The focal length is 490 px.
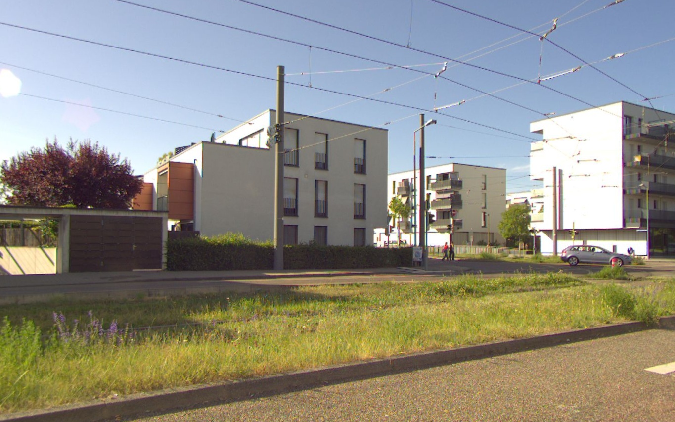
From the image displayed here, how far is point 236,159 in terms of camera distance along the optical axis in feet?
90.7

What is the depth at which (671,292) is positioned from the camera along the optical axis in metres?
12.1

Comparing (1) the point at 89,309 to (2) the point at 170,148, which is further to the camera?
(2) the point at 170,148

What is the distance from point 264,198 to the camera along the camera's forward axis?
28.7m

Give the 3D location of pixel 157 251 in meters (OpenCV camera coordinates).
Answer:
(-8.09, 1.73, 21.08)

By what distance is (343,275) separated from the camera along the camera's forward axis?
18.9 metres

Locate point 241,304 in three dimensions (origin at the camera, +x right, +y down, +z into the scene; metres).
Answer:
(-1.98, 1.84, 9.72)

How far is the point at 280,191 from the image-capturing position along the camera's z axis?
29.4 metres

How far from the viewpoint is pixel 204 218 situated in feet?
86.3

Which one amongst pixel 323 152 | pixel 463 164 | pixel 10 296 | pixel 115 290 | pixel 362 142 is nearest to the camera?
pixel 10 296

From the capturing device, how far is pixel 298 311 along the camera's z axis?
9345mm

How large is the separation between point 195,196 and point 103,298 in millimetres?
16081

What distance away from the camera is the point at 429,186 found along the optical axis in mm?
80614

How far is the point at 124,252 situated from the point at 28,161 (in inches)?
456

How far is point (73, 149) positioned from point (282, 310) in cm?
2206

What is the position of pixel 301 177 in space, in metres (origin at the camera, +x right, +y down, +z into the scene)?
(-2.30, -1.98, 30.38)

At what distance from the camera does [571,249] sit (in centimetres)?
3646

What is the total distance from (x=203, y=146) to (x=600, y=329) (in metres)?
22.4

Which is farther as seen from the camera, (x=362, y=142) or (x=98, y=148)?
(x=362, y=142)

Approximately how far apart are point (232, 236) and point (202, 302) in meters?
13.6

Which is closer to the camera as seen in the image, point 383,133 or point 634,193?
point 383,133

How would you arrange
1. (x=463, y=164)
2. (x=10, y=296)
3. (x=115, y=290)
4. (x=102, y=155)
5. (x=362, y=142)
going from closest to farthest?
(x=10, y=296) < (x=115, y=290) < (x=102, y=155) < (x=362, y=142) < (x=463, y=164)

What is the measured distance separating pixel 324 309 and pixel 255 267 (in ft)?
43.4
